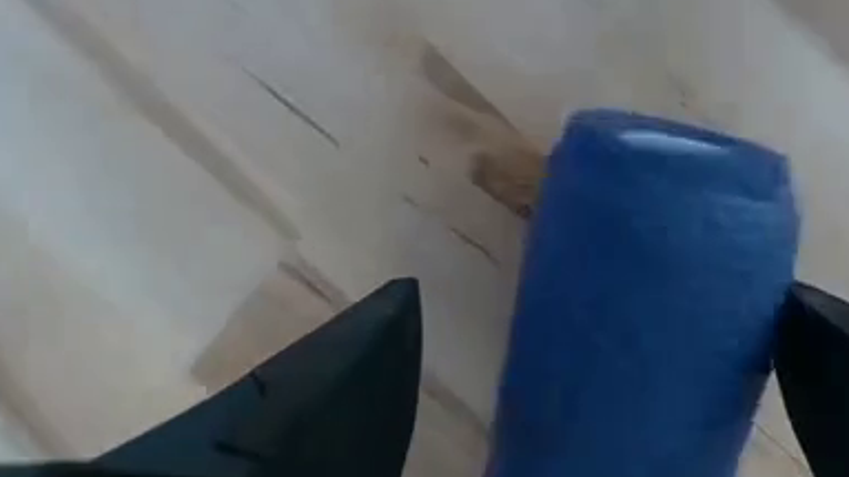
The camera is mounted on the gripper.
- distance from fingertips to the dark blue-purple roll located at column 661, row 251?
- About 21 mm.
